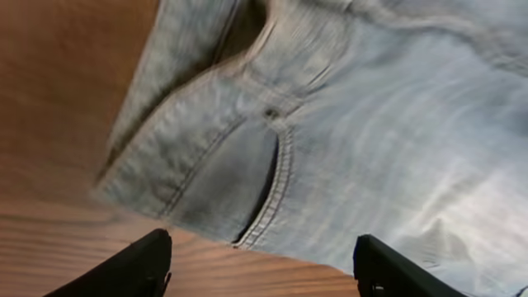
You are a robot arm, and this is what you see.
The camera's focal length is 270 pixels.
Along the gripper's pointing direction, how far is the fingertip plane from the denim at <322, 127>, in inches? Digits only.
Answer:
4.7
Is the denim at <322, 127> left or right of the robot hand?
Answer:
right
